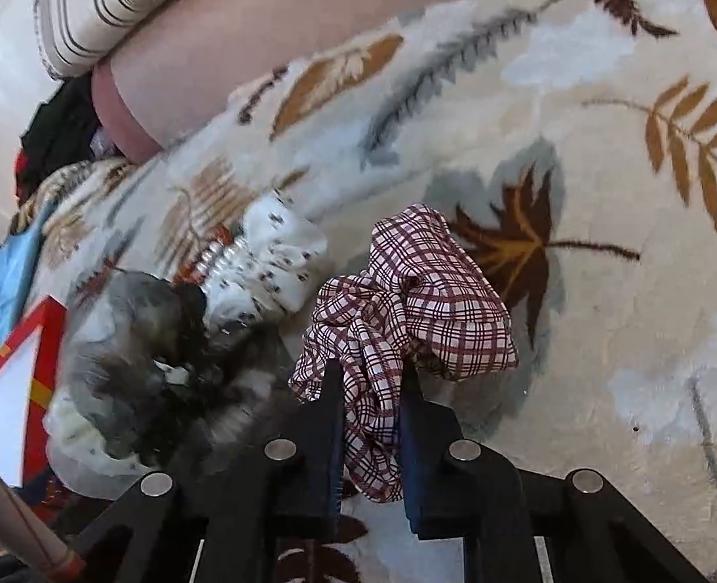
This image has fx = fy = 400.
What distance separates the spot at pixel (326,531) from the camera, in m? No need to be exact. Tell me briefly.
It's about 0.06 m away.
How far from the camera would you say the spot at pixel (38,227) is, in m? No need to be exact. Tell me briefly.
Roughly 0.55 m.
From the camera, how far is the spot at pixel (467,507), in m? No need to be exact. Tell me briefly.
The camera is 0.06 m from the spot at pixel (467,507).
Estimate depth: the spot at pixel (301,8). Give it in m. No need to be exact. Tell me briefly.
Approximately 0.42 m.
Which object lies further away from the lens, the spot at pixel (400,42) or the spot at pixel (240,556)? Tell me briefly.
The spot at pixel (400,42) lies farther out.
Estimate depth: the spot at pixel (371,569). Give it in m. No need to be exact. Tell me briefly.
Depth: 0.13 m.
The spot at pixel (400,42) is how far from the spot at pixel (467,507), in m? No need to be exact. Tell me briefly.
The distance is about 0.39 m.
